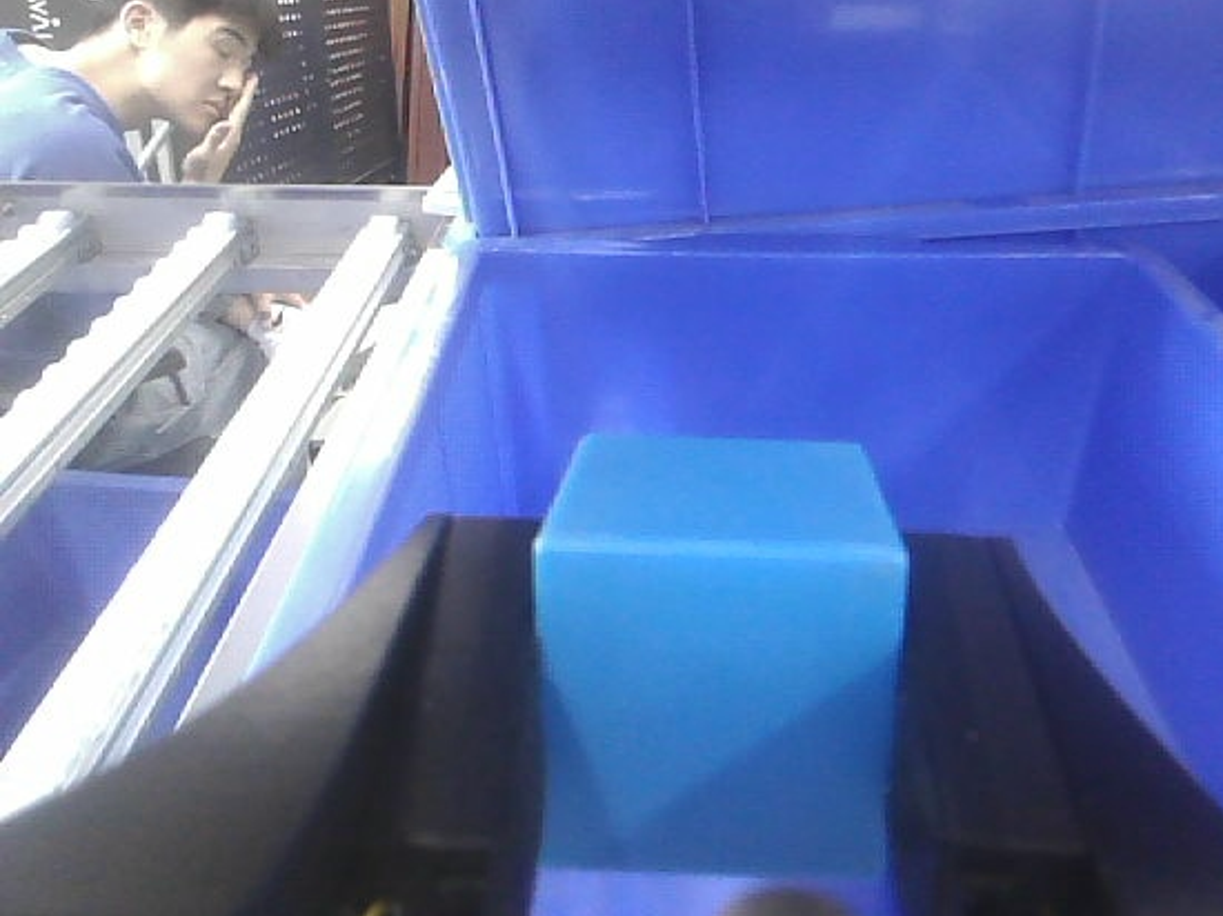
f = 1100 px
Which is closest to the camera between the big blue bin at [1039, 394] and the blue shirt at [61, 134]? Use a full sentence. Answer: Of the big blue bin at [1039, 394] and the blue shirt at [61, 134], the shallower in depth is the big blue bin.
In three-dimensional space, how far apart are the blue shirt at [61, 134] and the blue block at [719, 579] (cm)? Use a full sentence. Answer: Measured in 3D, the distance from the blue shirt at [61, 134] to the blue block at [719, 579] is 137.3 cm.
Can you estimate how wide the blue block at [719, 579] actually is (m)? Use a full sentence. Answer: A grasp on the blue block at [719, 579] requires a jaw opening of about 0.033 m.
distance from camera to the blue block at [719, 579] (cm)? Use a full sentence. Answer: The camera sees the blue block at [719, 579] at a depth of 10.2 cm.
